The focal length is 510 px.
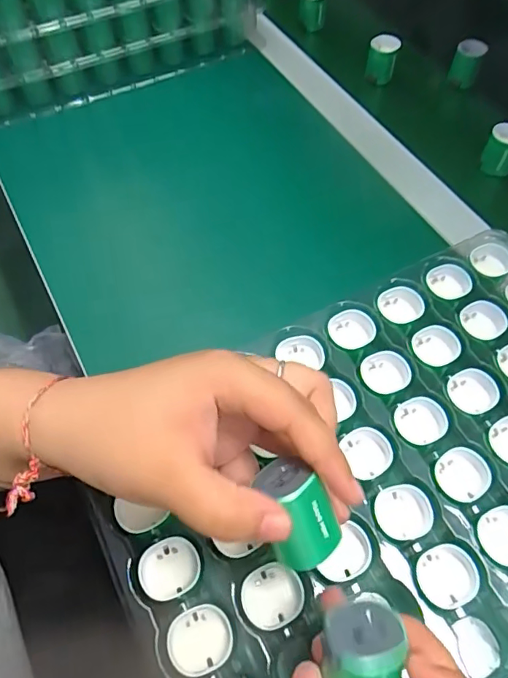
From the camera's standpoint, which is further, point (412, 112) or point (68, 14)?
point (412, 112)

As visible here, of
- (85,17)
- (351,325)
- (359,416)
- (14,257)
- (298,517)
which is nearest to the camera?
(298,517)

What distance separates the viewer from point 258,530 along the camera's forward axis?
19.0 centimetres

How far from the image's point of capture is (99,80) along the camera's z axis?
1.632 ft

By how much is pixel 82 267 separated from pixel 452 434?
518 mm

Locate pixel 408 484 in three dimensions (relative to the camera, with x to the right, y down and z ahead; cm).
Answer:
(8.5, 7.9, 27.7)

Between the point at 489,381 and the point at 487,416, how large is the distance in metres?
0.024

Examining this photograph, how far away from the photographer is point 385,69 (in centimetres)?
52.7

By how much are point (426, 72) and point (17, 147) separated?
0.426m

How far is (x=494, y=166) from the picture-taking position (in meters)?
0.457

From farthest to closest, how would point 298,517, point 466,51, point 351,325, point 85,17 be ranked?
point 466,51, point 85,17, point 351,325, point 298,517

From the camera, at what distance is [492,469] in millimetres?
281

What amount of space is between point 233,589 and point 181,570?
0.033m

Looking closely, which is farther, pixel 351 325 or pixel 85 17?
pixel 85 17

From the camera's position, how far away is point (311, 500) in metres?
0.203

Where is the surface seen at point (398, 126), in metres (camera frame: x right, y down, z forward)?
(0.163, -0.239, 0.571)

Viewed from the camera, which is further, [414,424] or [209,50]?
[209,50]

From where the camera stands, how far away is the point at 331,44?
1.900 ft

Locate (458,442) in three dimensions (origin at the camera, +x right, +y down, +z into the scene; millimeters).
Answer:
(116, 59, 288)

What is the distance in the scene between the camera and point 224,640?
250 millimetres

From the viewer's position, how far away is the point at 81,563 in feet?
1.053

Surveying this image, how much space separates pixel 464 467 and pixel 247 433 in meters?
0.133

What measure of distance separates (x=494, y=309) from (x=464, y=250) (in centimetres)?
5.4
